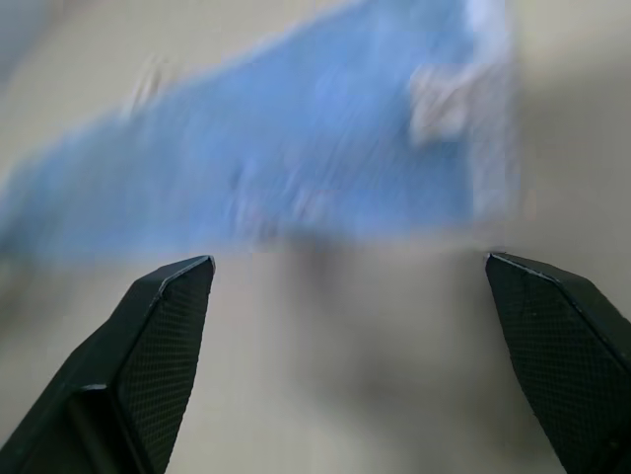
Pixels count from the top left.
<question>please estimate depth for pixel (175, 369)</question>
<answer>7.5 cm</answer>
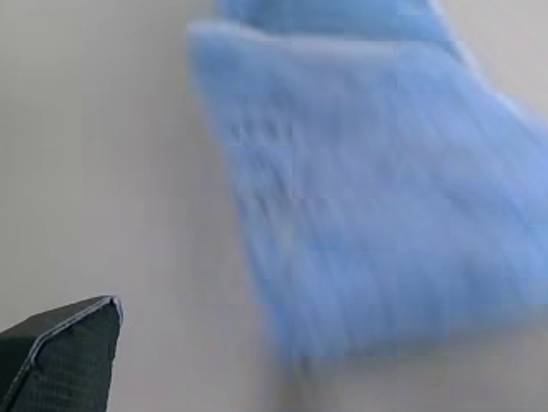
<question>please estimate depth for pixel (41, 350)</question>
<answer>7.2 cm</answer>
